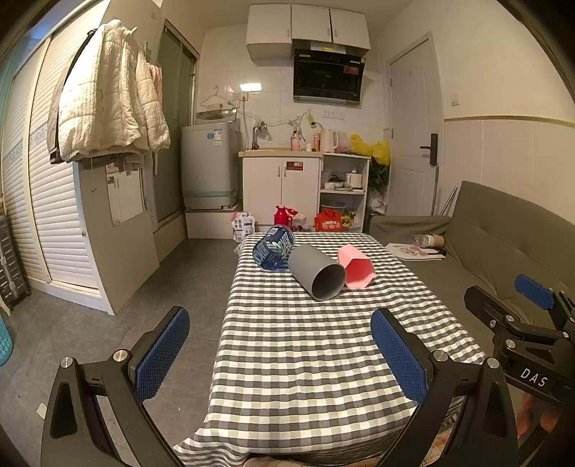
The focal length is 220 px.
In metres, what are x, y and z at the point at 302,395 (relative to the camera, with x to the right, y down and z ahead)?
(0.025, 0.162, 0.200)

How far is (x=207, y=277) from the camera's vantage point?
4.554 feet

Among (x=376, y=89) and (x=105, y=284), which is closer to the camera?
(x=105, y=284)

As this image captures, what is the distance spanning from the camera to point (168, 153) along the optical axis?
5.207 ft

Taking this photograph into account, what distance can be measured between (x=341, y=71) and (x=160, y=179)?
2.010m

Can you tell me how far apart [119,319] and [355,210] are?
2190 millimetres

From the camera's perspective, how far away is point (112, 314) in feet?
3.041

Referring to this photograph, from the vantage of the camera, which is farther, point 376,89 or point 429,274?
point 376,89

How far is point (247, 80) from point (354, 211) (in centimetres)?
183.7

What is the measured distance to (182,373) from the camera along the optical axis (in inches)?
27.46

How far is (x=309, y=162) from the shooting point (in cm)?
186.8

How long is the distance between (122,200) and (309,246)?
1163mm

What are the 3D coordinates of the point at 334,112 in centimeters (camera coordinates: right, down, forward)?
(59.4, -143.7, 201.3)

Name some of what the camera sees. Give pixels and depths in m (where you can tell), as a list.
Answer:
- dark blue printed cup (273, 248): 0.448 m
- white louvred wardrobe (54, 215)
- washing machine (208, 169): 1.787 m
- checked table (305, 359): 0.249 m
- pink hexagonal cup (356, 267): 0.402 m
- grey round cup (316, 274)

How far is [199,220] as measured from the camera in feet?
6.425

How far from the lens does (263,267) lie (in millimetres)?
467

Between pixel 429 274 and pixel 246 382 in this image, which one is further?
pixel 429 274

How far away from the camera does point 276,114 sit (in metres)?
2.041
